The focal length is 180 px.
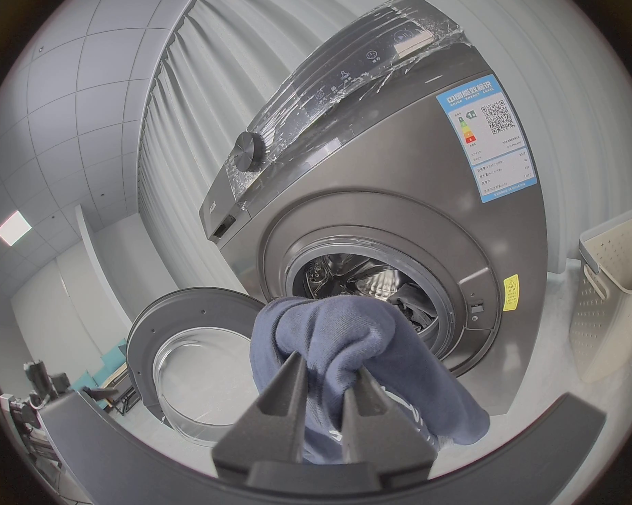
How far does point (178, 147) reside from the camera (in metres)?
1.122

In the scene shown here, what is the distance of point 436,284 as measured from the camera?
197 mm

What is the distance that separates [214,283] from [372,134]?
216.0 centimetres

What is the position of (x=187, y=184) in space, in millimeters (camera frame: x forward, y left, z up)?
(1261, 1099, 586)

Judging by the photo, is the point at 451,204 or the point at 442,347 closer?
the point at 451,204

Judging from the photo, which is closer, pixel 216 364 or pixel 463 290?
pixel 463 290

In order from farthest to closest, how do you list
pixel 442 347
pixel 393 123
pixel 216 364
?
pixel 216 364 → pixel 442 347 → pixel 393 123

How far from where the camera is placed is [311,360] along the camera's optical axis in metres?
0.070

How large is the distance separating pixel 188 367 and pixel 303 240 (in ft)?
1.298

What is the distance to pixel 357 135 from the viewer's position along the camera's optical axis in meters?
0.162

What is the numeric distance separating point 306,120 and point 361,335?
0.700 ft

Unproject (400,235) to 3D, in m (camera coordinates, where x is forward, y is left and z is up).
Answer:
(0.201, -0.102, 0.021)

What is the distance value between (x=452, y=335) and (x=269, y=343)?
0.274m

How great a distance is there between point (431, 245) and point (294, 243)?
0.676 ft

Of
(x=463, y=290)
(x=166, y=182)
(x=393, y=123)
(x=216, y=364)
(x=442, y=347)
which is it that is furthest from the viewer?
(x=166, y=182)

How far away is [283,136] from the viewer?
196 mm

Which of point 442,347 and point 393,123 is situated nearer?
point 393,123

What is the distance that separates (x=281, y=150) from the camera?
0.204 m

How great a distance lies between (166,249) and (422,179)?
11.029 ft

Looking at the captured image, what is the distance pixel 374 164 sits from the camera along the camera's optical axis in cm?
16.9

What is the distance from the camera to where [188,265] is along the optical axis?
207.3 cm

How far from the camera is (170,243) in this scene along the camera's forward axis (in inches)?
84.76

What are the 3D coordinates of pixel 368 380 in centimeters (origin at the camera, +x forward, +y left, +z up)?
(5.9, -2.1, -5.1)
